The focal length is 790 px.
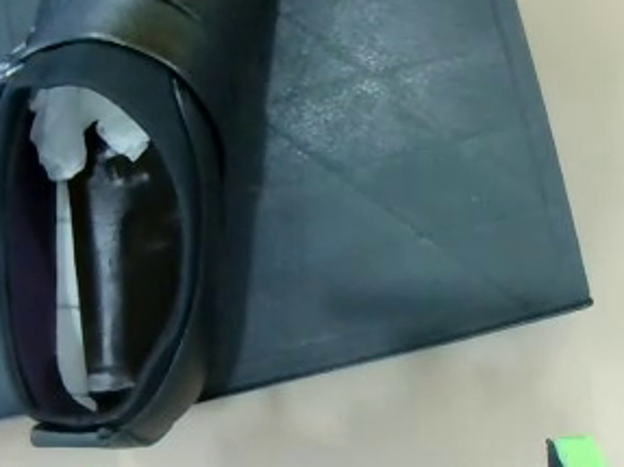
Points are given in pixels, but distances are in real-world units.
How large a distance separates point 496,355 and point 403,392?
1.85 inches

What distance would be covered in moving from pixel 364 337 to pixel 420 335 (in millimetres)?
22

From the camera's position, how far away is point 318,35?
30.3 centimetres

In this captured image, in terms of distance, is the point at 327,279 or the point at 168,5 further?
the point at 327,279

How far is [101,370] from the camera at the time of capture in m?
0.270

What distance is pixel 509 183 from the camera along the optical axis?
0.301m

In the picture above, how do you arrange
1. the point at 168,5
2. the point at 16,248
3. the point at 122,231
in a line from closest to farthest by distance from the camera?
the point at 168,5
the point at 16,248
the point at 122,231

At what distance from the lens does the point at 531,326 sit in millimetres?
359

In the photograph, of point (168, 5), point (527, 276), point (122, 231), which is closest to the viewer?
point (168, 5)

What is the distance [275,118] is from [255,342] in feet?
0.291

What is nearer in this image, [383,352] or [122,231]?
[122,231]

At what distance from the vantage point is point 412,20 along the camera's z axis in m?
0.299

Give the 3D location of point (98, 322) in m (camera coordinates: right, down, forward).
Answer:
(-0.075, 0.031, 0.271)

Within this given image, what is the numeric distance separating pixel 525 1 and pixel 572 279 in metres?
0.167

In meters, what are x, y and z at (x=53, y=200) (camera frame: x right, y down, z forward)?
(-0.094, -0.012, 0.278)

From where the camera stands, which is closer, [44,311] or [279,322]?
[44,311]

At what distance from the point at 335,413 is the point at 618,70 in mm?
222

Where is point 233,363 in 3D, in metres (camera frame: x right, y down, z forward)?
(-0.031, 0.052, 0.311)

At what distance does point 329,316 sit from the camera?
0.309 metres

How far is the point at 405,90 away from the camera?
302 mm

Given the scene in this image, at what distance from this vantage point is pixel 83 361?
10.72 inches

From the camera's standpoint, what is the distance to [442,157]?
0.302 metres

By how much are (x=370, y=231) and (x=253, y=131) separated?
0.060 metres
